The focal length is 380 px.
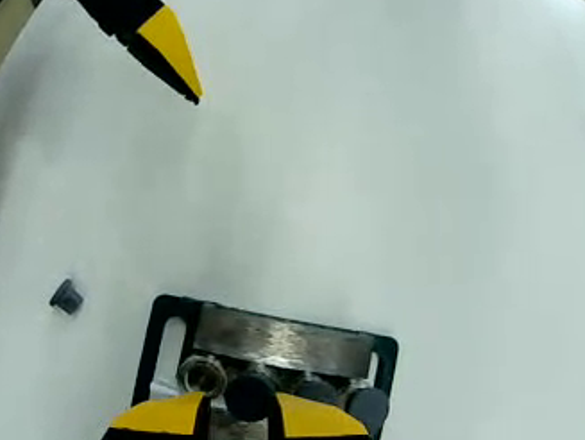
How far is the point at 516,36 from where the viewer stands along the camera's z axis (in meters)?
0.32

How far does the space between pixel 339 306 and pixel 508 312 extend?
0.417 ft

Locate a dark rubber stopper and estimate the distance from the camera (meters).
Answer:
[249, 392], 0.121 meters

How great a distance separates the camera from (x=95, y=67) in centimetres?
23.3

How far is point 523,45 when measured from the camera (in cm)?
31.5

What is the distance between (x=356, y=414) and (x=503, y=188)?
0.20 m

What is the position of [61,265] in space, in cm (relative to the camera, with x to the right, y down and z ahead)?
(-13.4, 2.8, 19.2)

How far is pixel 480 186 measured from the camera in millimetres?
251

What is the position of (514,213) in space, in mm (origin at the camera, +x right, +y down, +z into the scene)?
(168, -4, 250)

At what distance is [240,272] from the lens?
0.21m

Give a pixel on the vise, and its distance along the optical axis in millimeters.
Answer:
(294, 342), 161 millimeters

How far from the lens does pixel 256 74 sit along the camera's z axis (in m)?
0.25

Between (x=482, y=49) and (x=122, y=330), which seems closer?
(x=122, y=330)

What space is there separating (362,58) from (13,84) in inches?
10.66

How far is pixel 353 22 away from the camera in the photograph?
0.28 meters

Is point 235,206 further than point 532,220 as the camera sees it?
No

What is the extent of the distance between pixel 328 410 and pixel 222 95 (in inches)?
8.08

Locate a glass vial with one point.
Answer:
[204,376]

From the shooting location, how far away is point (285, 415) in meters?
0.09

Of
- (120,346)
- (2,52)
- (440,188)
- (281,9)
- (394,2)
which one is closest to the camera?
(120,346)
